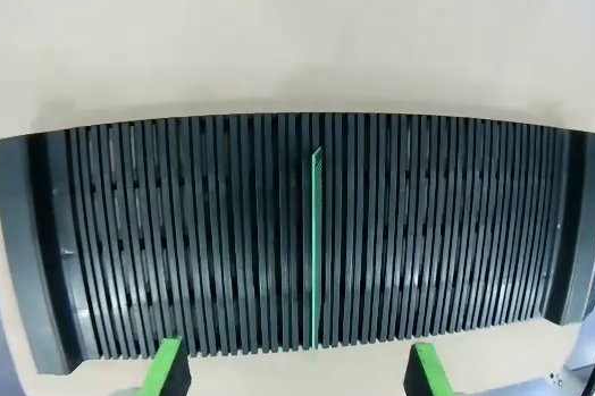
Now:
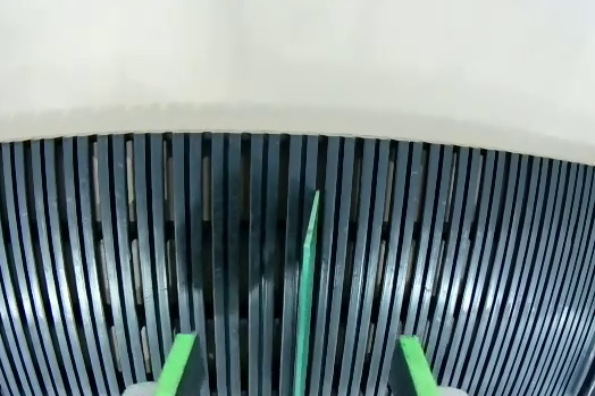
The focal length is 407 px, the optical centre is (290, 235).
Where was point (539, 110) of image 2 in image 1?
[475, 87]
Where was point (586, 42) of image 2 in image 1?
[512, 33]
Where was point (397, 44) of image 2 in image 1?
[367, 52]
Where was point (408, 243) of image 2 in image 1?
[383, 179]
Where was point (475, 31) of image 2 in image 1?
[421, 37]
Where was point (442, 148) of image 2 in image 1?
[400, 116]
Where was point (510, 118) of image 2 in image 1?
[452, 94]
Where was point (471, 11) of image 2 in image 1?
[417, 24]
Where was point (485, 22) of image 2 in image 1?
[428, 30]
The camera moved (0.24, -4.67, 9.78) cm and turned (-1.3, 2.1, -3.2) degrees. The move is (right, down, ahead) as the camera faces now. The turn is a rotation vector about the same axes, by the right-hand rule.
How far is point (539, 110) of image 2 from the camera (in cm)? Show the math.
Same point in image 1: (475, 87)
Lens distortion: too large to triangulate
Estimated depth ≈ 19.7 cm
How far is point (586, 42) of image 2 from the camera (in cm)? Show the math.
Same point in image 1: (512, 33)
Lens distortion: too large to triangulate
Estimated depth ≈ 18.7 cm
